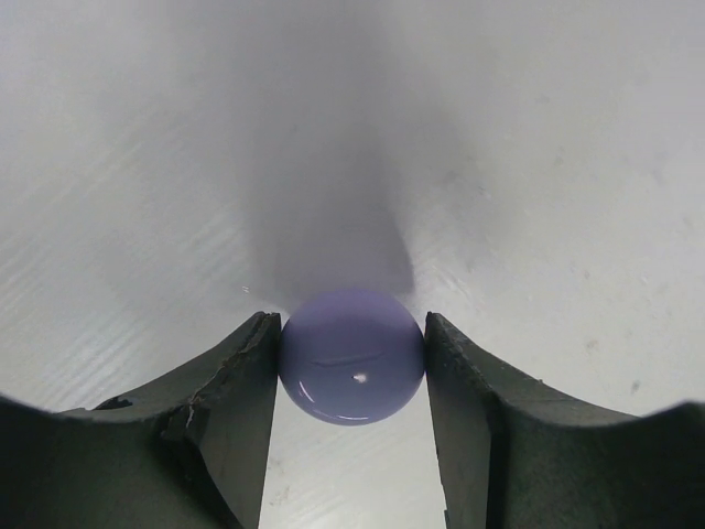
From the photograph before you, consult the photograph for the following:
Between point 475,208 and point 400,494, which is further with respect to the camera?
point 400,494

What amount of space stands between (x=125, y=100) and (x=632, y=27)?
161 millimetres

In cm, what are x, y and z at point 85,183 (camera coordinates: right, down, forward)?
(-8.7, -2.8, 13.8)

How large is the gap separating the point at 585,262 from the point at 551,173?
0.040 metres

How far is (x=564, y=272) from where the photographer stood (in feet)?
0.548

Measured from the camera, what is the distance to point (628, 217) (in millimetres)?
161

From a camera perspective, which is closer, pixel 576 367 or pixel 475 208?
pixel 475 208

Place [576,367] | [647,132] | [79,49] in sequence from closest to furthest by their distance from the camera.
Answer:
[79,49]
[647,132]
[576,367]

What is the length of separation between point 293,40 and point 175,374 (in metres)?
0.100

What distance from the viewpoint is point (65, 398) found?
167 millimetres

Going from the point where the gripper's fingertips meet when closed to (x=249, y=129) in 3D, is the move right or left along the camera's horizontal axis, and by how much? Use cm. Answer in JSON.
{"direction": "left", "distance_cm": 3.3}

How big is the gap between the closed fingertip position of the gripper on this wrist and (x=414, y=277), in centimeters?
3.0

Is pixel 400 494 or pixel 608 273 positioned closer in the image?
pixel 608 273

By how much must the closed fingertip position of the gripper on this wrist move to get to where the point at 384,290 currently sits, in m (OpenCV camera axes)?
(0.012, -0.010, 0.013)

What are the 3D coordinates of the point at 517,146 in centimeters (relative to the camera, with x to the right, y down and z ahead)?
(5.6, -4.2, 14.7)

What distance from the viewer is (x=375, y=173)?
14.6 centimetres

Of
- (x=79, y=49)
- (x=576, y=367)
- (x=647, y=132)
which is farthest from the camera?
(x=576, y=367)

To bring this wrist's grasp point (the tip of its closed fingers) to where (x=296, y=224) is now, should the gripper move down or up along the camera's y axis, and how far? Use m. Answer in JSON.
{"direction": "up", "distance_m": 0.033}

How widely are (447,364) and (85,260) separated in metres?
0.125

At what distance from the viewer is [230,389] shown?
0.089 metres

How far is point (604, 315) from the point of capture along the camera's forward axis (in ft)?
0.578

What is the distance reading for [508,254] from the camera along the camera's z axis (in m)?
0.162

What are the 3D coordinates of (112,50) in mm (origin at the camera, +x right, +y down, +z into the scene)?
(-70, -64, 125)

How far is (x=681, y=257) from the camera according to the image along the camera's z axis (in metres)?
0.169

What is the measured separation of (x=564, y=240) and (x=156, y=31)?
0.503 ft

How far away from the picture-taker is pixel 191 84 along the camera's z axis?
0.130 meters

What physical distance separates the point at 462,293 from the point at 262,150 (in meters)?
0.090
